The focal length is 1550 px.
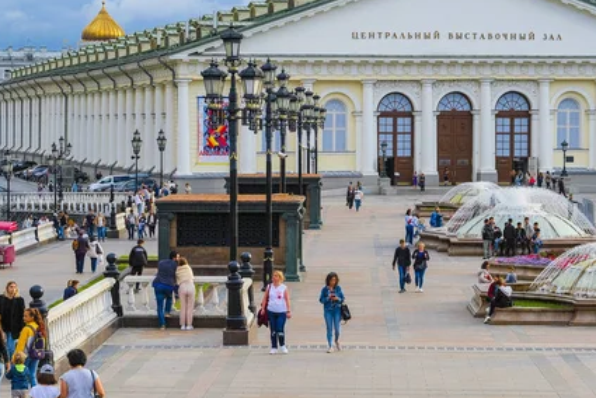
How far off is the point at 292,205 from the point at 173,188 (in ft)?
111

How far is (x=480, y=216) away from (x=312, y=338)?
70.1 ft

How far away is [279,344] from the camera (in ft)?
82.7

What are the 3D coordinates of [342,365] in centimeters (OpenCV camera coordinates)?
(69, 254, 2375)

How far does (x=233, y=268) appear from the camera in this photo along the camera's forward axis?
25898mm

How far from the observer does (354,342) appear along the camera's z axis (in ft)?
87.1

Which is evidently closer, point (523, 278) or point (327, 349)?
point (327, 349)

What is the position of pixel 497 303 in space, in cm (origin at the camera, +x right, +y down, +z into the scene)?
(376, 197, 2938)

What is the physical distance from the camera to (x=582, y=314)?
28905 millimetres

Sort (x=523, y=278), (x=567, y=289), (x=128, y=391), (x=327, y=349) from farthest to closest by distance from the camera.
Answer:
(x=523, y=278) → (x=567, y=289) → (x=327, y=349) → (x=128, y=391)

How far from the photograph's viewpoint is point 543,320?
1144 inches

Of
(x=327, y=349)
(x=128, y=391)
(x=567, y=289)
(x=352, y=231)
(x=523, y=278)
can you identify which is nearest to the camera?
(x=128, y=391)

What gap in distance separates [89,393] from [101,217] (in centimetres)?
4076

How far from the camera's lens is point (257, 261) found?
121ft

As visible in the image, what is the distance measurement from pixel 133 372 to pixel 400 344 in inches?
216

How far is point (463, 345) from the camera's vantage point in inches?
1031

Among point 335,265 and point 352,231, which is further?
point 352,231

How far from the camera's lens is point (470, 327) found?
95.4 ft

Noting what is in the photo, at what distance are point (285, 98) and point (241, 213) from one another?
17.2 feet

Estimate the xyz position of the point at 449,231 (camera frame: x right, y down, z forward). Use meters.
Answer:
(4.71, 1.03, 48.36)

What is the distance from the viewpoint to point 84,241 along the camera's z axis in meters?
42.5

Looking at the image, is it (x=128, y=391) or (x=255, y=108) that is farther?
(x=255, y=108)

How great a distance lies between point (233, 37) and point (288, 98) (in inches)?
427
